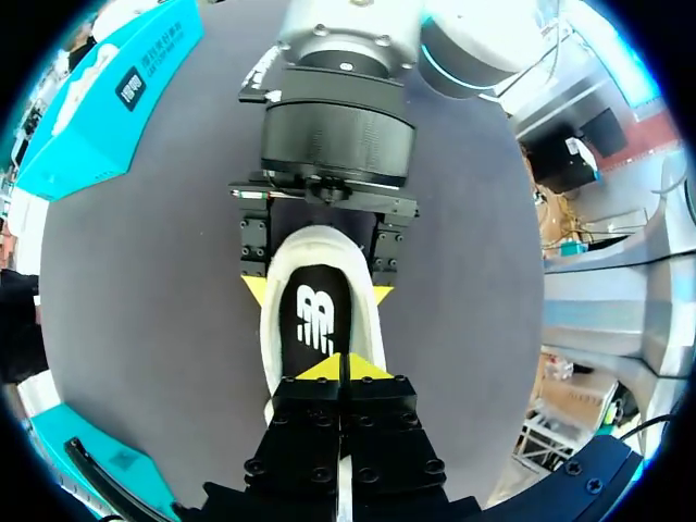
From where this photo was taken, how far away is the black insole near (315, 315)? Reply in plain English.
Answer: Around 18 cm.
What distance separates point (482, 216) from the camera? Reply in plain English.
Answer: 27 cm from the camera.
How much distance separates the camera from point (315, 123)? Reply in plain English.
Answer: Around 7 cm.
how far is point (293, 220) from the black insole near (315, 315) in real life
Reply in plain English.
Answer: Estimated: 10 cm.
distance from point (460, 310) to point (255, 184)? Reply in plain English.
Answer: Around 25 cm, point to point.
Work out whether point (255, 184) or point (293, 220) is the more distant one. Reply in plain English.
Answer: Farther: point (293, 220)
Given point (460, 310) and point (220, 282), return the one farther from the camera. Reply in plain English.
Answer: The more distant is point (460, 310).
